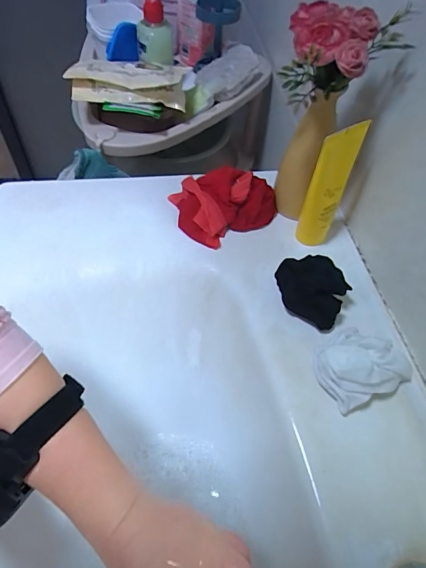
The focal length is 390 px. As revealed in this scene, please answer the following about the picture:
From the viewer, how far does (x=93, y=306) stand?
456 millimetres

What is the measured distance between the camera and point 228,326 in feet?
1.47

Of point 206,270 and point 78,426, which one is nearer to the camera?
point 78,426

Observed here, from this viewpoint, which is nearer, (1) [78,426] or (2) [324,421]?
(1) [78,426]

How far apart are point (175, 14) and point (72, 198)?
48.7cm

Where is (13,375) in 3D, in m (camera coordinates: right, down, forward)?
(-0.137, 0.063, 0.269)

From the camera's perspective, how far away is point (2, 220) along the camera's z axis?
1.584ft

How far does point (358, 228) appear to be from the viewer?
499 mm

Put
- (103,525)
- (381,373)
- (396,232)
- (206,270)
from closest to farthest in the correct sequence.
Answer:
(103,525)
(381,373)
(396,232)
(206,270)

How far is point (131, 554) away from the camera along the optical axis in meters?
0.26

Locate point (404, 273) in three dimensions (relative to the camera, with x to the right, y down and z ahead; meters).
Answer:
(0.201, -0.011, 0.410)

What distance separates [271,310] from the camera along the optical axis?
1.468 feet

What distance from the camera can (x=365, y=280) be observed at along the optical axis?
46.7cm

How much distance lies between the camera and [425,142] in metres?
0.36

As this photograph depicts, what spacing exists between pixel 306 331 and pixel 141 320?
18.8cm

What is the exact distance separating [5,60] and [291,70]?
134.8cm

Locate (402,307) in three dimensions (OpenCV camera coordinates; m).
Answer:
(0.204, 0.025, 0.421)

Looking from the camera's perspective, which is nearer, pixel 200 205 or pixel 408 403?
pixel 408 403

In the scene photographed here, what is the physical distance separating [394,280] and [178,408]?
0.28 meters

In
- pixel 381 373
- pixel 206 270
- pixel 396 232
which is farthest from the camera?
pixel 206 270

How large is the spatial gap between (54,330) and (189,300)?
0.526 ft

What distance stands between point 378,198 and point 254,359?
231mm

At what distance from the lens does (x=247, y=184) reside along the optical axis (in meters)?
0.50
